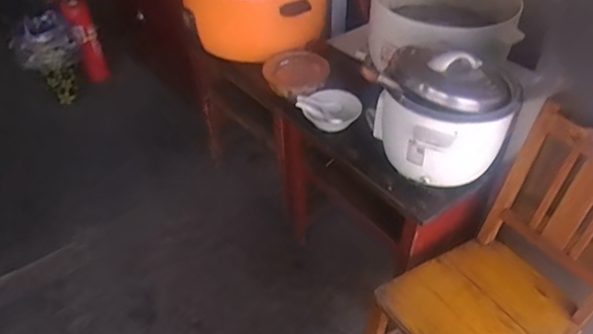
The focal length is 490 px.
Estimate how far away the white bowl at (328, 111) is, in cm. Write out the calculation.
Endpoints: (294, 105), (362, 105)
Actual size ≈ 19.6 cm
Size in the image = 362 - 294 = 68 px
Distance = focal length × actual size / size in the image = 490 × 19.6 / 68 = 141.2 cm
